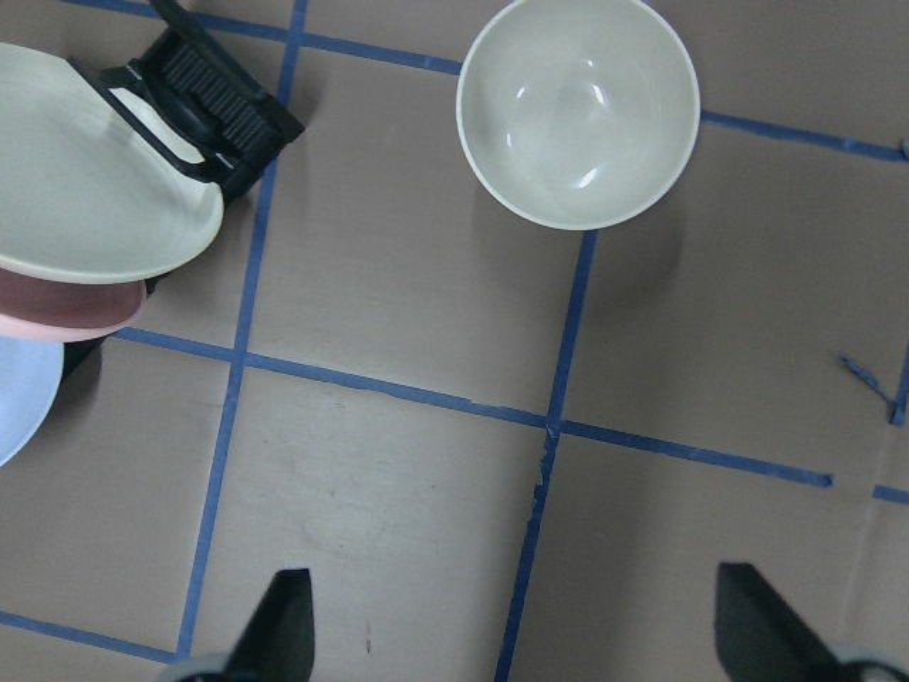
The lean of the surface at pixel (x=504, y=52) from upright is 28 degrees.
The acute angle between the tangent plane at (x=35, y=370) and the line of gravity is 67 degrees.
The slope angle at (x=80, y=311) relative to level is 85 degrees.
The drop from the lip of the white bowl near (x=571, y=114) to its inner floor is 5.5 centimetres.
